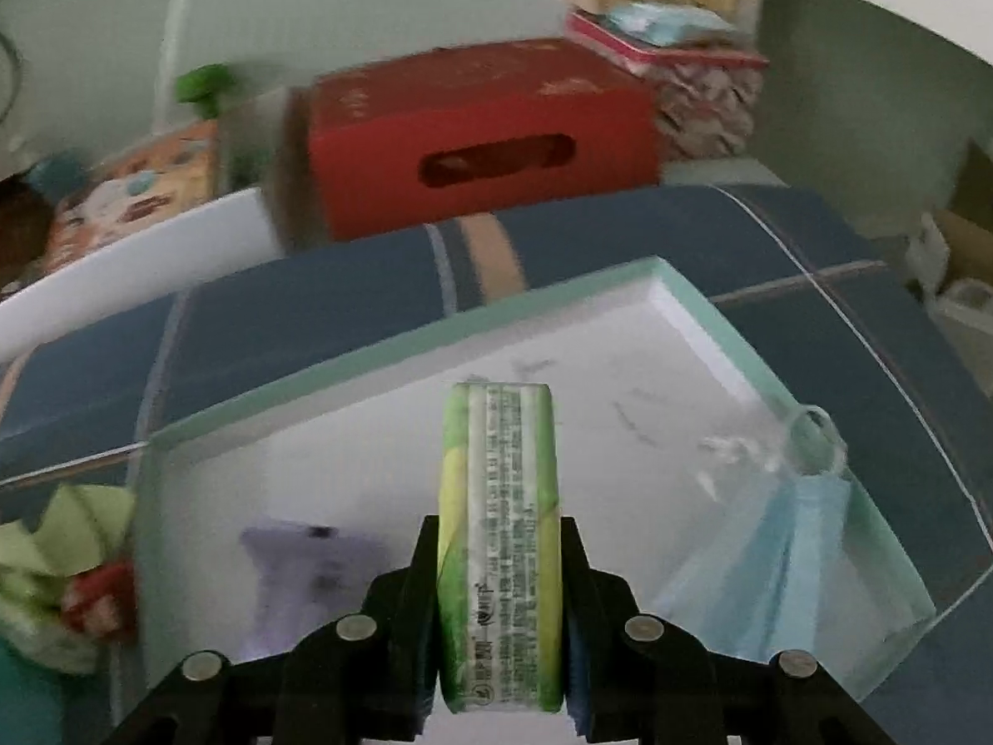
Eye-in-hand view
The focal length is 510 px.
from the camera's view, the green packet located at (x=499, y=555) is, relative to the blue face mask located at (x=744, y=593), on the left.
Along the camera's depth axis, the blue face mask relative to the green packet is farther.
